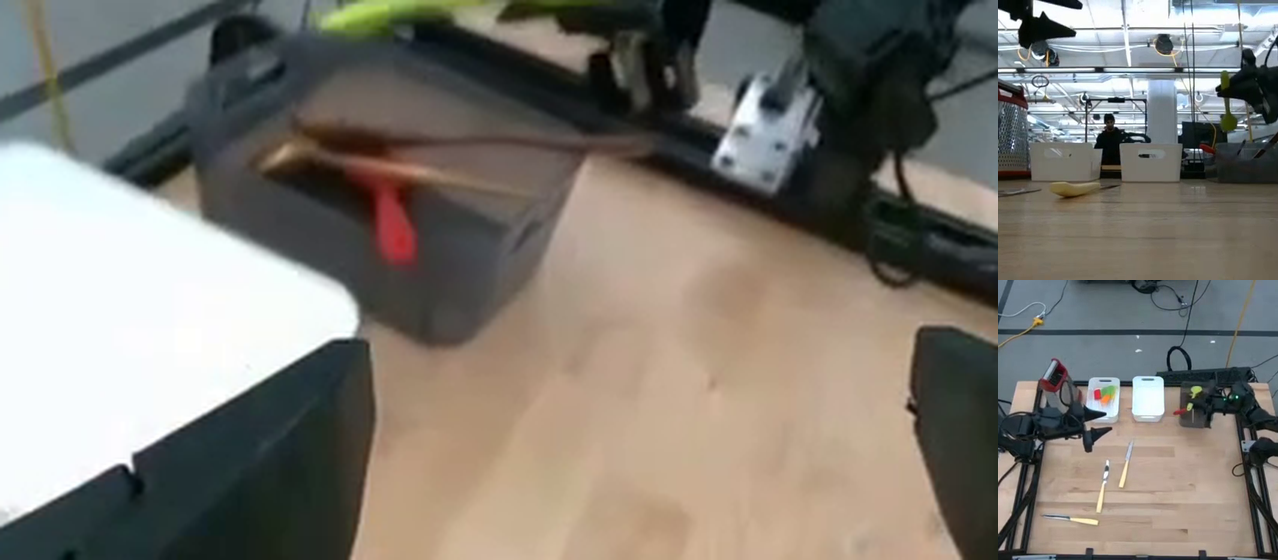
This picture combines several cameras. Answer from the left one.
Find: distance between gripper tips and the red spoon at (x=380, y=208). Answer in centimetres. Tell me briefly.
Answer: The fingertips are 41.3 cm from the red spoon at (x=380, y=208).
